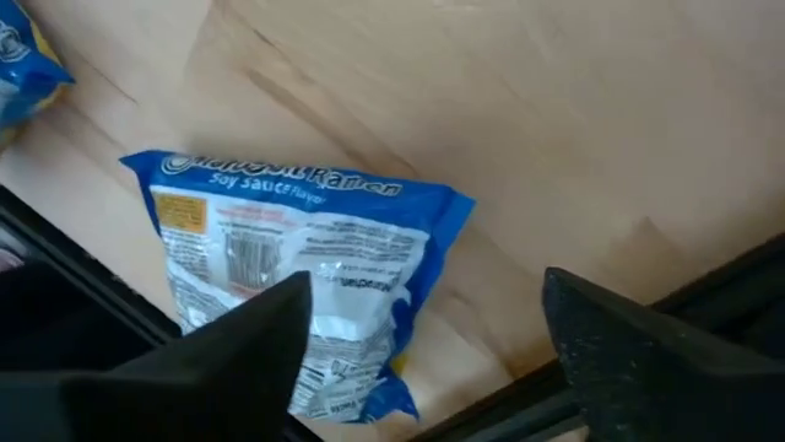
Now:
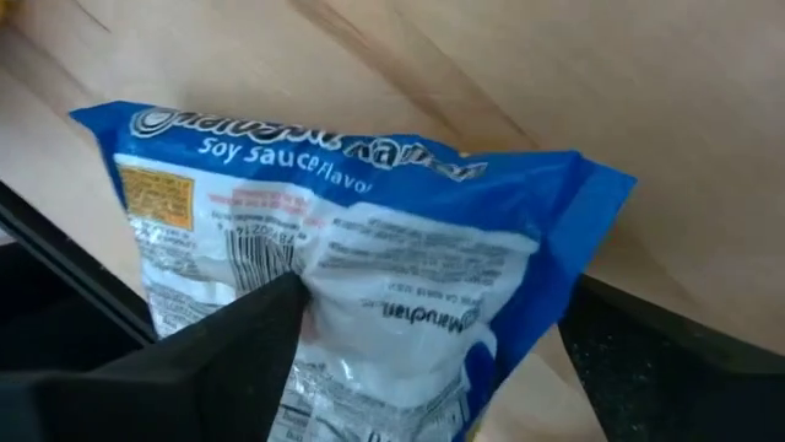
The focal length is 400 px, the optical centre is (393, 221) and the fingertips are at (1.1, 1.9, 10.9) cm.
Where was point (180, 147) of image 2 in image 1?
[197, 180]
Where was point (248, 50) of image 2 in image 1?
[232, 114]
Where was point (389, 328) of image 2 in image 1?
[344, 292]
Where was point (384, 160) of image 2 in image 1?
[334, 184]
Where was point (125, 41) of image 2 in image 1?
[147, 108]
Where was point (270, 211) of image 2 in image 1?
[255, 221]
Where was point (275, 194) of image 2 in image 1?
[259, 210]
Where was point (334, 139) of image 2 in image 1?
[299, 172]
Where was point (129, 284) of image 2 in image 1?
[138, 291]
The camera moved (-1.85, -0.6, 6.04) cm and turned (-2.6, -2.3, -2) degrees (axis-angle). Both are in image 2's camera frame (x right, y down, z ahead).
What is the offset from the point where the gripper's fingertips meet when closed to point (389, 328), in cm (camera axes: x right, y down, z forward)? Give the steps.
Match in image 1: (344, 292)
Lens distortion: small
Corrected for the turn = (344, 292) rotated by (2.6, 2.3, 2) degrees = (358, 272)
Disparity in y = 272 − 328 = -56 px
Pixels from centre = 272 − 221 = 51 px
Depth = (focal length × move down − pixels from centre × move ahead) ÷ disparity = (400 × (-0.6) − 51 × 6.04) ÷ (-56) = (-240 − 308.04) ÷ (-56) = -548.04 ÷ (-56) = 9.8 cm
Right of the camera = (x − centre x) × depth ÷ focal length = (389 − 393) × 9.8 ÷ 400 = -0.1 cm
Down from the camera = (y − centre y) × depth ÷ focal length = (328 − 221) × 9.8 ÷ 400 = 2.6 cm
Offset = (right, down, depth) − fingertips = (-0.1, 2.6, 9.8) − (1.1, 1.9, 10.9) = (-1.2, 0.7, -1.1) cm
Would the fingertips close on that exact spot? yes
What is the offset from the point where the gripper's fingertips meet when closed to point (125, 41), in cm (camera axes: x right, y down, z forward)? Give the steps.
Match in image 1: (147, 108)
Lens distortion: small
Corrected for the turn = (147, 108) rotated by (2.6, 2.3, 2) degrees = (170, 83)
Disparity in x = 170 − 125 = 45 px
Pixels from centre = 170 − 393 = -223 px
Depth = (focal length × move right − pixels from centre × move ahead) ÷ disparity = (400 × (-1.85) − (-223) × 6.04) ÷ 45 = (-740 − (-1346.92)) ÷ 45 = 606.92 ÷ 45 = 13.5 cm
Right of the camera ≈ -9.2 cm
Down from the camera ≈ -6.2 cm
Offset = (right, down, depth) − fingertips = (-9.2, -6.2, 13.5) − (1.1, 1.9, 10.9) = (-10.3, -8.1, 2.6) cm
Would the fingertips close on that exact spot? no
